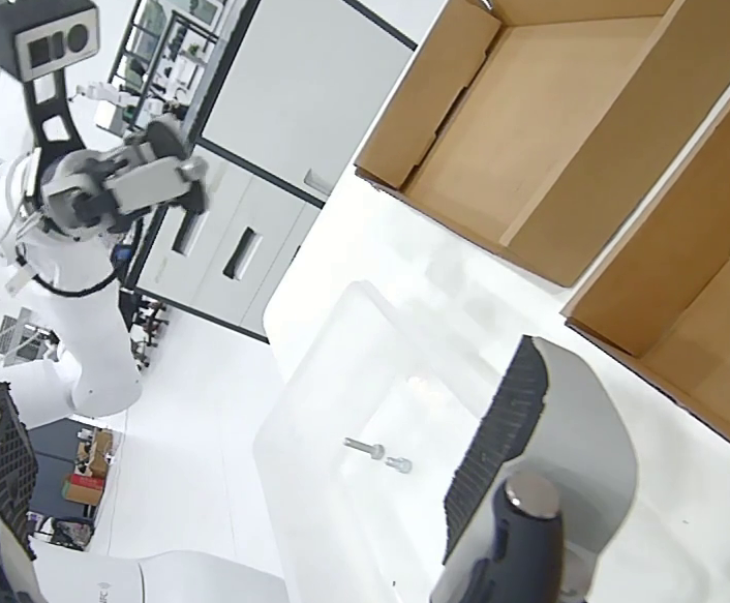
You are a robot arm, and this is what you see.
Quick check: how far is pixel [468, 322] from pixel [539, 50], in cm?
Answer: 28.3 centimetres
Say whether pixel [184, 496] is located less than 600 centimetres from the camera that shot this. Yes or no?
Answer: yes
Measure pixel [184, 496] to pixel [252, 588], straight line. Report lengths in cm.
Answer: 275.2 centimetres
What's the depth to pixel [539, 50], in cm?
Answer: 53.1 centimetres
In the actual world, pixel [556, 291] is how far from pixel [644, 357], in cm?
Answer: 9.0 centimetres
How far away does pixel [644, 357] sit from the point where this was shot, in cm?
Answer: 31.4 centimetres
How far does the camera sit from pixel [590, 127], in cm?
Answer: 33.6 centimetres
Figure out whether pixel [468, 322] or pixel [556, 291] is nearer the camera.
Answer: pixel [556, 291]
